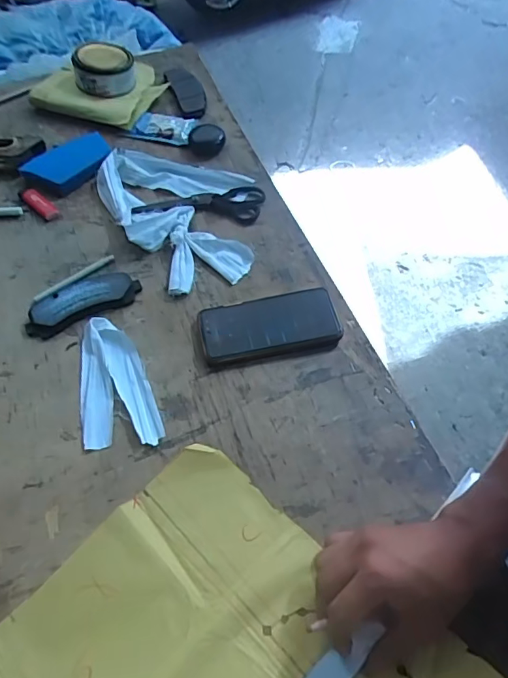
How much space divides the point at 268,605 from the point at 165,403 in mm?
229

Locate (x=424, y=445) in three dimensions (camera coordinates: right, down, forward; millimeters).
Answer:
(179, 112, 499)

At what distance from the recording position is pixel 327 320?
0.580 m

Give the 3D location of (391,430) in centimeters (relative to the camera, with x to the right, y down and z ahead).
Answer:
(14.8, 9.9, 51.1)

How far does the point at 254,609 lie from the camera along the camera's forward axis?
41.5cm

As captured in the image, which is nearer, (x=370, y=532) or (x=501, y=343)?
(x=370, y=532)

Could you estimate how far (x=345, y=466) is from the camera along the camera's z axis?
0.487 m

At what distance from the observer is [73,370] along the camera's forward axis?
1.846 feet

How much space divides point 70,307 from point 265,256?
0.264m

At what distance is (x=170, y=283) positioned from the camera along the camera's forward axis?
2.021ft

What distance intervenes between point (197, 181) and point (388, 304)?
1130mm

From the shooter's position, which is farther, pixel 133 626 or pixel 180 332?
pixel 180 332

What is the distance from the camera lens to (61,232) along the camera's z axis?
692mm

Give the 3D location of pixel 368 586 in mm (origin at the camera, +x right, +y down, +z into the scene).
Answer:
(85, 184, 353)

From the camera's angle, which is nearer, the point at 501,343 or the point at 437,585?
the point at 437,585

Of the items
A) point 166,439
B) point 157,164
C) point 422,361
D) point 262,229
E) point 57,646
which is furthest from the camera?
point 422,361

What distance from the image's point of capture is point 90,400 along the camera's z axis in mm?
534

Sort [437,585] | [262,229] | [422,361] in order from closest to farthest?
1. [437,585]
2. [262,229]
3. [422,361]

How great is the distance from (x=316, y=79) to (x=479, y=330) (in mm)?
1502

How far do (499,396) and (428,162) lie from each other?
3.743 feet

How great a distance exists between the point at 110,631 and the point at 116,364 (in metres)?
0.270

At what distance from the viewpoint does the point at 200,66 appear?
2.991 feet

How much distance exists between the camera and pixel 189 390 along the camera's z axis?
0.541 metres
